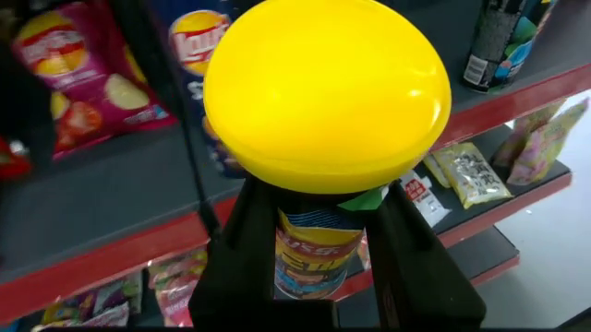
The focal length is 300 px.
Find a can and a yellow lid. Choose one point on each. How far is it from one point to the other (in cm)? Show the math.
Can: at (512, 19), depth ≈ 35.5 cm
Yellow lid: at (327, 91), depth ≈ 6.7 cm
Gap in the image plane ≈ 29.5 cm
Depth gap = 35.5 − 6.7 = 28.8 cm
Total distance = √(gap in the image plane² + depth gap²) = √(29.5² + 28.8²) = 41.2 cm
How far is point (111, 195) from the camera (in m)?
0.344
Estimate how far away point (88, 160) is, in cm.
39.5
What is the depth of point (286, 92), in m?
0.067
